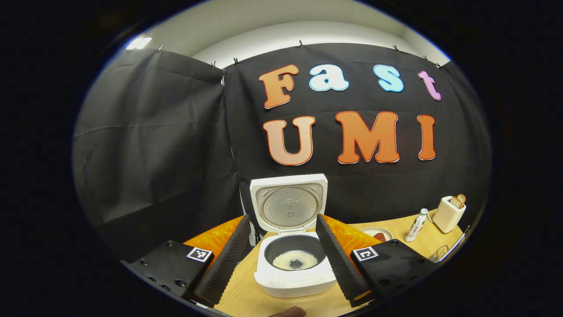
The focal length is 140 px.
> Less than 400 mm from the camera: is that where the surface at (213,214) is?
No
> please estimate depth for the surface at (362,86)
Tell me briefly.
The z-distance from the camera to the surface at (362,86) is 592 mm.
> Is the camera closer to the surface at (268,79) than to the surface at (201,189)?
No
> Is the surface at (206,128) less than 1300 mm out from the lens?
Yes
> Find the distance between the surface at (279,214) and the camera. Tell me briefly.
The surface at (279,214) is at a depth of 458 mm.
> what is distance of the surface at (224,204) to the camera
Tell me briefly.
In camera coordinates, the surface at (224,204) has a depth of 866 mm.
